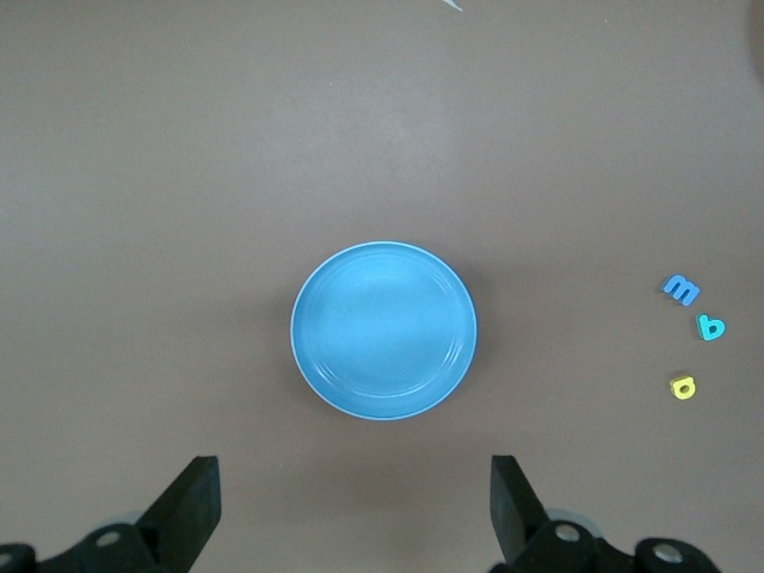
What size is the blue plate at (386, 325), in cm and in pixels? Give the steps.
Physical span ≈ 19.6 cm
Edge pixels: (291, 331), (475, 331)
Span in the image = 475 − 291 = 184 px
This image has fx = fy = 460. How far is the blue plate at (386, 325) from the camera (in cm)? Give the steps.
Distance = focal length × physical span ÷ span in the image = 460 × 19.6 ÷ 184 = 49.0 cm
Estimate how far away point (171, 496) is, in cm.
12.3
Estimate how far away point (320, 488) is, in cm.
55.3
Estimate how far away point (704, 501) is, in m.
0.565
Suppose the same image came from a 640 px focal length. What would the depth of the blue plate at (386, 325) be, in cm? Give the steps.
Distance = focal length × physical span ÷ span in the image = 640 × 19.6 ÷ 184 = 68.2 cm
